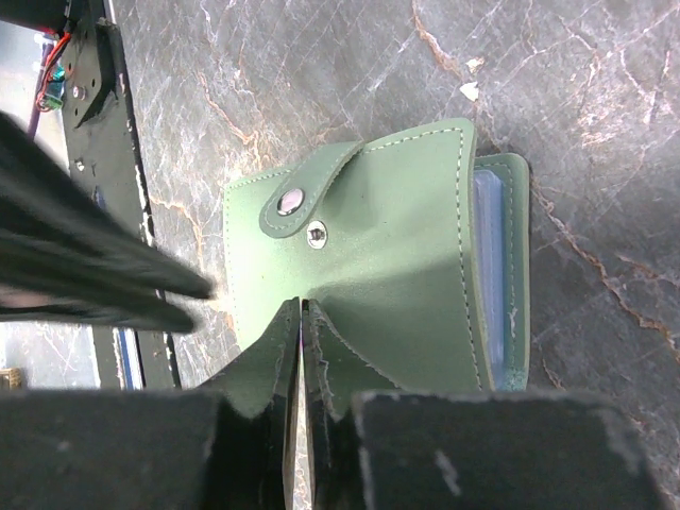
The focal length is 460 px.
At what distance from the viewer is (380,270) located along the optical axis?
127 mm

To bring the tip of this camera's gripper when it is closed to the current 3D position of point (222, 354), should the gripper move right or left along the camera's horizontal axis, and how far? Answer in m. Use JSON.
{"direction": "left", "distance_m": 0.047}

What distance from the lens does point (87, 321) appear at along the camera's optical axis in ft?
0.311

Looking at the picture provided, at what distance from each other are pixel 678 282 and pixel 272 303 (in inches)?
4.43

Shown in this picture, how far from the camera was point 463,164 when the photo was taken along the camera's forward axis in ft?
0.369

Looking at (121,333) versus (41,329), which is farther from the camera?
(41,329)

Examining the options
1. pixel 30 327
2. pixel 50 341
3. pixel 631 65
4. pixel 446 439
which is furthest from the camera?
pixel 30 327

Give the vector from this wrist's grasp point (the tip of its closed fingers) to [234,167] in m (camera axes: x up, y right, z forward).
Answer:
(0.059, -0.038, 0.069)

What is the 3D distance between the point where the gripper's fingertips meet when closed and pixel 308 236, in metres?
0.024

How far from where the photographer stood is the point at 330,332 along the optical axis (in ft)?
0.367

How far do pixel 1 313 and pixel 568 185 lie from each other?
13.2 centimetres

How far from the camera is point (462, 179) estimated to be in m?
0.112

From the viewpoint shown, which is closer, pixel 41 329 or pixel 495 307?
pixel 495 307

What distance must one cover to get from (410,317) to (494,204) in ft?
0.128

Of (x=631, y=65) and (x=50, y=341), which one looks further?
(x=50, y=341)

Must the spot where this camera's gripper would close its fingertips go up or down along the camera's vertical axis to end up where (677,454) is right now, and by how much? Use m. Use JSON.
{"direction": "down", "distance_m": 0.027}

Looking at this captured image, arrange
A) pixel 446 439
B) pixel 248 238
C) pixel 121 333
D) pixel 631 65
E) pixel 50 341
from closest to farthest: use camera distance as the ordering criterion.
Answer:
1. pixel 446 439
2. pixel 631 65
3. pixel 248 238
4. pixel 121 333
5. pixel 50 341

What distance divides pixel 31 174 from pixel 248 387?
3.27 inches

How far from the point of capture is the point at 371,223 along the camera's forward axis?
12.9 cm

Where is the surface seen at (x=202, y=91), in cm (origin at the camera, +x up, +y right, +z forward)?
(8.5, -7.2, 23.5)

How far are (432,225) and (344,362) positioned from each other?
4.4cm

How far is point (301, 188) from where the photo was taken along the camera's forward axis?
13.4cm

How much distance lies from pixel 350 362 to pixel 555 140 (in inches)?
3.15

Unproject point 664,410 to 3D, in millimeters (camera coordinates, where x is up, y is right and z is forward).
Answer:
(-35, 74, 109)

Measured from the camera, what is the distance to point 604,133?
115mm

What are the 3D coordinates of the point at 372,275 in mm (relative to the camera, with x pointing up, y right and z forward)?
(-6, 9, 130)

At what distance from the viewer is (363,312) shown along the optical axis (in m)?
0.132
